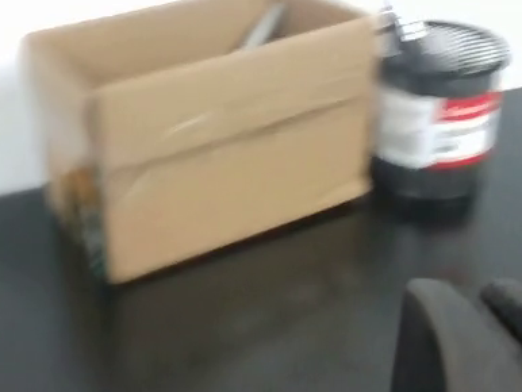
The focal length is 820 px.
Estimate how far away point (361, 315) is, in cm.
48.0
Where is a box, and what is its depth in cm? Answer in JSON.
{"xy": [223, 150], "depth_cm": 48.9}
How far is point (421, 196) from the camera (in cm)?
57.7
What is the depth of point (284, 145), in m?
0.51
